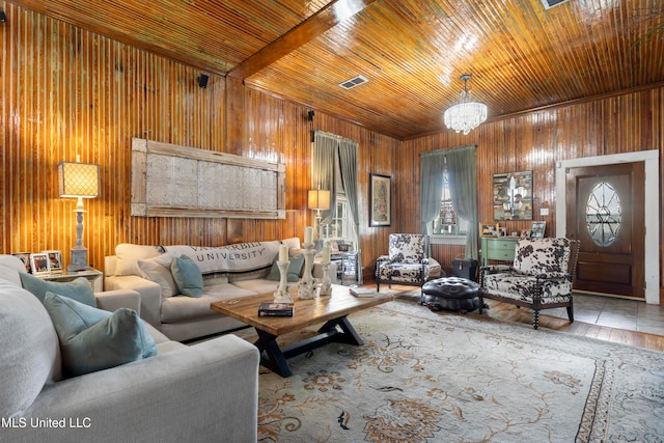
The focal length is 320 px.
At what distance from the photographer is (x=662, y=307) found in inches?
171

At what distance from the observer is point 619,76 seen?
4.38 metres

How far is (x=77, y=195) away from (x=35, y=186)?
521mm

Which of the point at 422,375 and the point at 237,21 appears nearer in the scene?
the point at 422,375

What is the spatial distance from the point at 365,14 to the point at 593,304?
4.83 m

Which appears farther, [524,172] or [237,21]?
[524,172]

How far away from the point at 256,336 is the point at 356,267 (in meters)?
3.08

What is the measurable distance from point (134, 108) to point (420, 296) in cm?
453

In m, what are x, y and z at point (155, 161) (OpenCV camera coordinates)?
(-2.07, -0.70, 3.75)

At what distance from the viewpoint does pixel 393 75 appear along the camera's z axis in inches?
172

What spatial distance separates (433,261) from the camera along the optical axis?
6.17m

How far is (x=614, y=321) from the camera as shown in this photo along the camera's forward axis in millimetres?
3727

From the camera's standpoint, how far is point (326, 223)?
227 inches

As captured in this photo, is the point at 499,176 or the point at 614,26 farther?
the point at 499,176

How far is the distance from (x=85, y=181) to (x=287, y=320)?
2331 millimetres

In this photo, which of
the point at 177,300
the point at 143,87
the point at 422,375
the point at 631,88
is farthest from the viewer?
the point at 631,88

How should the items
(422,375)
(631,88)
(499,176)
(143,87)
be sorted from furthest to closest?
(499,176), (631,88), (143,87), (422,375)

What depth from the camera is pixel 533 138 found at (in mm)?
5621

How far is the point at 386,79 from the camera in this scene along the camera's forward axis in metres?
4.50

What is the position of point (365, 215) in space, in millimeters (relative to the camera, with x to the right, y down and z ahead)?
(689, -127, 6551)

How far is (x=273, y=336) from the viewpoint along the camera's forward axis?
248 centimetres

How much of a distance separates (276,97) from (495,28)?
3044 millimetres

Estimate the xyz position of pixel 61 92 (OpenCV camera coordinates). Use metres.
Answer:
(-2.67, -1.27, 3.17)
